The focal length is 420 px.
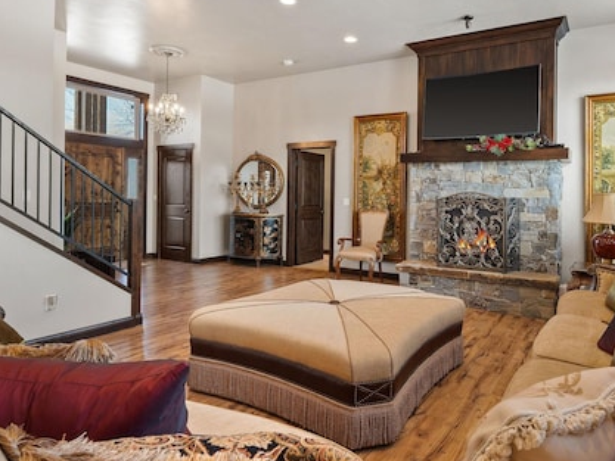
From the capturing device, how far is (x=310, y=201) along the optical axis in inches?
298

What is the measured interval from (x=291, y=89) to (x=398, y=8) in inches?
120

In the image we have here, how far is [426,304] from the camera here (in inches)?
106

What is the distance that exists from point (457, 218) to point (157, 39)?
4.49m

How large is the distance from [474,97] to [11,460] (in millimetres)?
5060

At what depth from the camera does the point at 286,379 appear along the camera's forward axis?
2277mm

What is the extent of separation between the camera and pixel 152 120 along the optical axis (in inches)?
263

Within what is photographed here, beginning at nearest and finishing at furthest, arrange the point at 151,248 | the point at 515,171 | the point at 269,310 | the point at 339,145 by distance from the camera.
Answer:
the point at 269,310 < the point at 515,171 < the point at 339,145 < the point at 151,248

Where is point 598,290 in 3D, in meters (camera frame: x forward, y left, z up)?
(3.03, -2.27, -0.48)

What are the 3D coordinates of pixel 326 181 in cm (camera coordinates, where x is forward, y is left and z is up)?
(916, -46, 108)

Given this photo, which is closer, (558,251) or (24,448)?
(24,448)

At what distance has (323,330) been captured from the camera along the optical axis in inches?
88.7

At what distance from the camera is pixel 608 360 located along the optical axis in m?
1.69

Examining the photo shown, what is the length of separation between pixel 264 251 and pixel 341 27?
12.7 ft

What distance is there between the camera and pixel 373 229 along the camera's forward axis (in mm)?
5935

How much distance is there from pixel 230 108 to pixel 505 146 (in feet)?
16.7

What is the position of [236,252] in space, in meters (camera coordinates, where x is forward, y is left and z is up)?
(7.64, 1.17, -0.36)

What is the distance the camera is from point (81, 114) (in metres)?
7.27

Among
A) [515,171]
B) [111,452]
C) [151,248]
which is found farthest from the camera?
[151,248]

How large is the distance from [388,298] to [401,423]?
33.0 inches

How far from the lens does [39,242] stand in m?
3.59

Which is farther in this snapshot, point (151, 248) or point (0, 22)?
point (151, 248)

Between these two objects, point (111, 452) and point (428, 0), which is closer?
point (111, 452)
